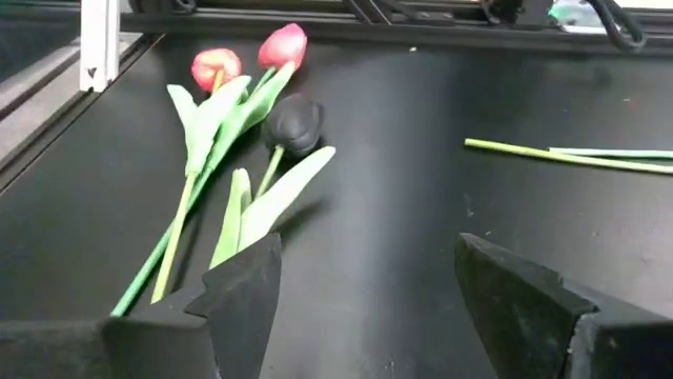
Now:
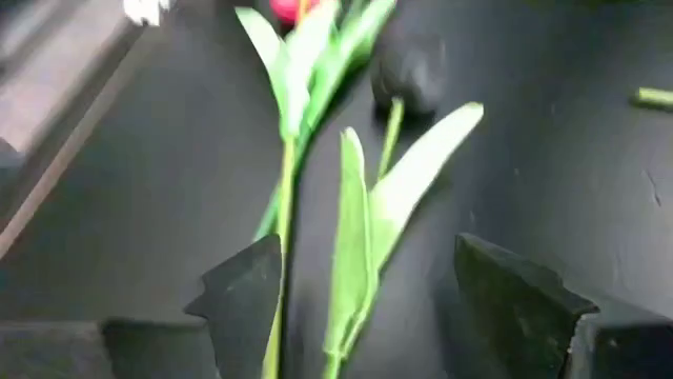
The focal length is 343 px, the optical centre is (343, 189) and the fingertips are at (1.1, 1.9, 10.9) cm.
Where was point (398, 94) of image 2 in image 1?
[278, 142]
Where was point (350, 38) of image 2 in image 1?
[250, 103]
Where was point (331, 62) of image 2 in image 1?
[234, 121]
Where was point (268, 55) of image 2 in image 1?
[186, 116]
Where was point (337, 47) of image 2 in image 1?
[239, 110]
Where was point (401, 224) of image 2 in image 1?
[263, 234]
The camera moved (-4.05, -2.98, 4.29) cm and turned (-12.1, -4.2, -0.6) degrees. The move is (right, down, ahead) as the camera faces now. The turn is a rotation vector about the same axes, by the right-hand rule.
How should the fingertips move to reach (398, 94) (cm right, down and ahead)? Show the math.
Match in image 1: (278, 142)
Lens distortion: small
Without the rotation = (278, 142) rotated by (12.1, 4.2, 0.6) degrees = (302, 65)
Parallax in x = 302 - 398 = -96 px
Pixels from centre = 302 - 343 = -41 px
Depth = (focal length * move right - pixels from centre * move ahead) / parallax = (343 * (-4.05) - (-41) * 4.29) / (-96) = (-1389.15 - (-175.89)) / (-96) = -1213.26 / (-96) = 12.6 cm
Right of the camera = (x - centre x) * depth / focal length = (398 - 343) * 12.6 / 343 = 2.0 cm
Down from the camera = (y - centre y) * depth / focal length = (94 - 189) * 12.6 / 343 = -3.5 cm
Offset = (right, down, depth) - fingertips = (2.0, -3.5, 12.6) - (1.1, 1.9, 10.9) = (0.9, -5.4, 1.7) cm
Would closing now pinch that exact spot? no
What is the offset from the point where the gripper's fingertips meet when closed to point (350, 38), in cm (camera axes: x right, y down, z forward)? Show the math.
Match in image 1: (250, 103)
Lens distortion: small
Without the rotation = (250, 103) rotated by (12.1, 4.2, 0.6) degrees = (272, 22)
Parallax in x = 272 - 350 = -78 px
Pixels from centre = 272 - 343 = -71 px
Depth = (focal length * move right - pixels from centre * move ahead) / parallax = (343 * (-4.05) - (-71) * 4.29) / (-78) = (-1389.15 - (-304.59)) / (-78) = -1084.56 / (-78) = 13.9 cm
Right of the camera = (x - centre x) * depth / focal length = (350 - 343) * 13.9 / 343 = 0.3 cm
Down from the camera = (y - centre y) * depth / focal length = (38 - 189) * 13.9 / 343 = -6.1 cm
Offset = (right, down, depth) - fingertips = (0.3, -6.1, 13.9) - (1.1, 1.9, 10.9) = (-0.8, -8.0, 3.0) cm
Would closing now pinch that exact spot? no
